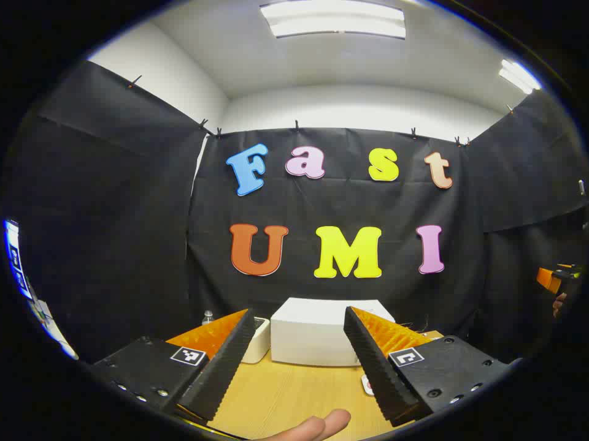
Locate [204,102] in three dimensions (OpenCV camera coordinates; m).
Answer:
(-0.943, -1.365, 1.495)

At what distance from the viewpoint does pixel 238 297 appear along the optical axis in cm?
90.0

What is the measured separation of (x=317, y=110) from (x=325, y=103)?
14.5cm

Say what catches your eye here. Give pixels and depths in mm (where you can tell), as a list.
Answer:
- light wooden desk (295,399)
- small white appliance (258,340): 530 mm
- clear plastic bottle (208,316)
- white box-shaped microwave oven (315,331): 499 mm

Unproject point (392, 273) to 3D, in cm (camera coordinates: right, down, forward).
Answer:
(47.9, 29.5, 83.8)

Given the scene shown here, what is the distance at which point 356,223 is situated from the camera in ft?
3.10

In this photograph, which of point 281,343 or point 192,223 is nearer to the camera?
point 281,343

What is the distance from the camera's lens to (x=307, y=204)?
99.9 centimetres

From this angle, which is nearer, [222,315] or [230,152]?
[222,315]

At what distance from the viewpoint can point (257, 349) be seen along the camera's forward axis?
0.51 m

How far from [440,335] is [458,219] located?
0.73m

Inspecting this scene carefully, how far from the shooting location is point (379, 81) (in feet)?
4.67

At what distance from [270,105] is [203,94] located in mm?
753

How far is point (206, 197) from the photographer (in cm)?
103.9

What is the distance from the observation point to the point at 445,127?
1192 millimetres

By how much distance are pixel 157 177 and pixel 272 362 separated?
1.08 meters

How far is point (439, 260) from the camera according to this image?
2.570ft

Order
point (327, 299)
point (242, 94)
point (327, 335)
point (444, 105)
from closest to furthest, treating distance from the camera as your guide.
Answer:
1. point (327, 335)
2. point (327, 299)
3. point (444, 105)
4. point (242, 94)
